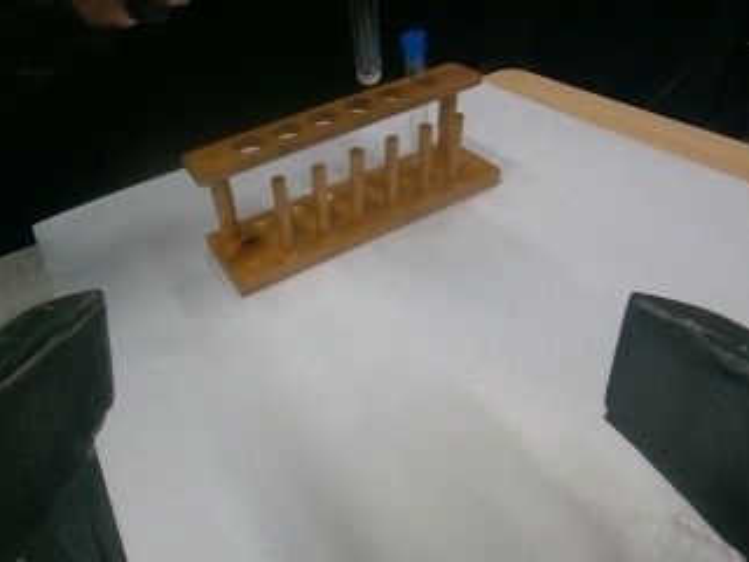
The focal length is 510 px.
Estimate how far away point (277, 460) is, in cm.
26.6
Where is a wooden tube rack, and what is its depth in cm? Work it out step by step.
Location: (277, 242)
Endpoints: (221, 222), (460, 139)
Size in the image = sqrt((460 - 221)**2 + (222 - 139)**2) = 253 px
Physical size ~ 19.7 cm
Distance from the camera = focal length * physical size / size in the image = 510 * 19.7 / 253 = 39.7 cm
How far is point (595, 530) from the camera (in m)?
0.22
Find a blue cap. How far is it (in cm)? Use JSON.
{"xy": [415, 43], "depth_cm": 36.9}
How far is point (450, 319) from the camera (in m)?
0.32
